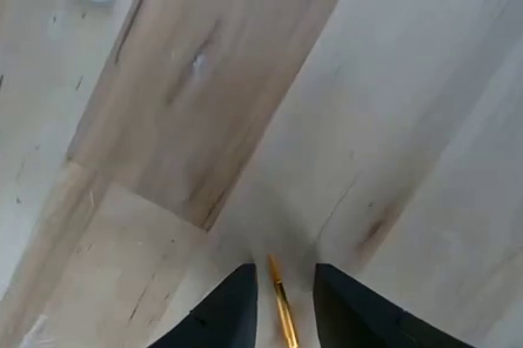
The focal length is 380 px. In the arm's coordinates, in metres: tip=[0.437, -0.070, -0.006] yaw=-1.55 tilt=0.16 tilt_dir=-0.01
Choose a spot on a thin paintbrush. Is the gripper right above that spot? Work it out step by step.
Thin paintbrush: at (289, 339)
Spot straight below the gripper: (289, 275)
Gap right in the picture: about 0.001 m
Gap up in the picture: about -0.020 m
Picture right, in the arm's axes = (cos(yaw), sin(yaw)) = (cos(-1.55), sin(-1.55)) = (0.021, -1.000)
Picture up, in the arm's axes = (-sin(yaw), cos(yaw)) = (1.000, 0.021)
Move = gap right * picture right + gap up * picture up = 0.001 * (0.021, -1.000) + (-0.020) * (1.000, 0.021) = (-0.020, -0.001) m
Goal = tip + move = (0.437, -0.070) + (-0.020, -0.001) = (0.417, -0.071) m
Distance to move = sqrt((-0.020)^2 + (-0.001)^2) = 0.02002 m
Lined up (within 0.02 m)? 0.02002 >= 0.02, so no
